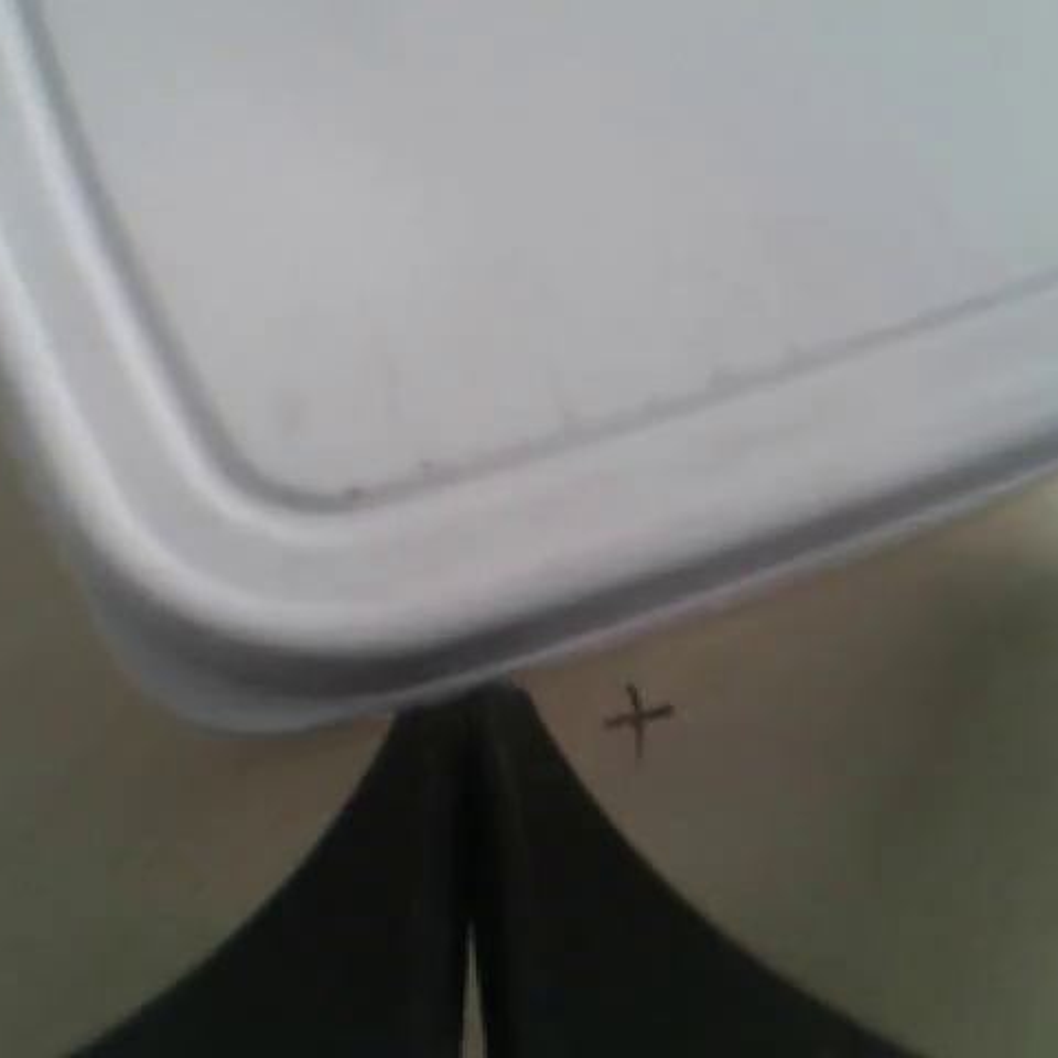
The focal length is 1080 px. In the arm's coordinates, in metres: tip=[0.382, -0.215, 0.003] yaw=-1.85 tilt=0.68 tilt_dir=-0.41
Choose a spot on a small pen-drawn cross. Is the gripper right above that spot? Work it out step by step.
Small pen-drawn cross: pixel (640, 715)
Where the gripper would land: (446, 780)
Gap right in the picture ≈ 0.027 m
Gap up in the picture ≈ 0.009 m
Picture right, in the arm's axes = (cos(yaw), sin(yaw)) = (cos(-1.85), sin(-1.85)) = (-0.276, -0.961)
Picture up, in the arm's axes = (-sin(yaw), cos(yaw)) = (0.961, -0.276)
Move = gap right · picture right + gap up · picture up = 0.027 · (-0.276, -0.961) + 0.009 · (0.961, -0.276) = (0.001, -0.028) m
Target = tip + move = (0.382, -0.215) + (0.001, -0.028) = (0.383, -0.243) m
Length of the move = √(0.001² + (-0.028)²) = 0.028 m
Lined up (within 0.02 m)? 0.028 ≥ 0.02, so no
